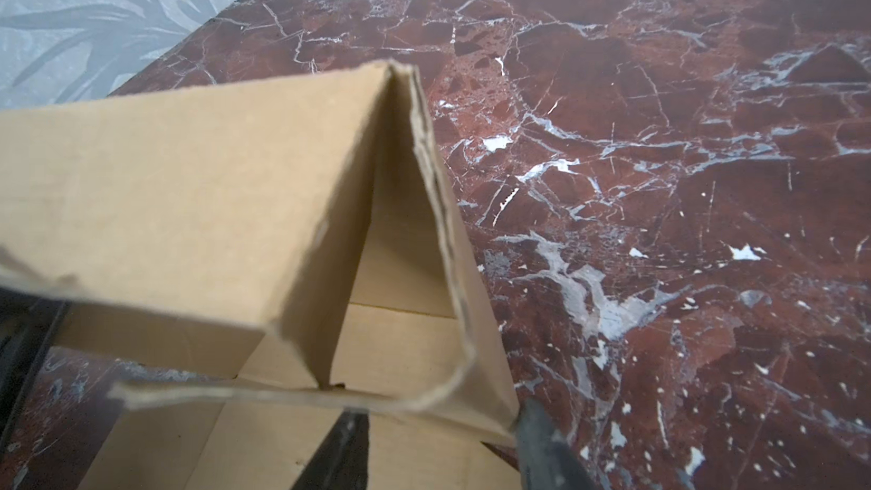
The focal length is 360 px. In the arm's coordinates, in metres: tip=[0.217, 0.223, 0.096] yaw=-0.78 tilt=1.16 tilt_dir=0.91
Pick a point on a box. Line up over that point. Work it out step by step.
Box: pixel (241, 225)
Where the gripper would land: (481, 457)
Offset right in the picture: about -0.013 m
Offset up in the picture: about 0.013 m
Picture right, in the arm's axes = (cos(yaw), sin(yaw)) = (cos(-0.78), sin(-0.78)) = (0.711, -0.703)
Picture up, in the arm's axes = (-sin(yaw), cos(yaw)) = (0.703, 0.711)
Move = offset right * picture right + offset up * picture up = -0.013 * (0.711, -0.703) + 0.013 * (0.703, 0.711) = (0.000, 0.018) m
New position = tip + move = (0.217, 0.223) + (0.000, 0.018) = (0.217, 0.241) m
Distance to move = sqrt(0.000^2 + 0.018^2) = 0.018 m
Already lined up (within 0.02 m)? 0.018 < 0.02, so yes
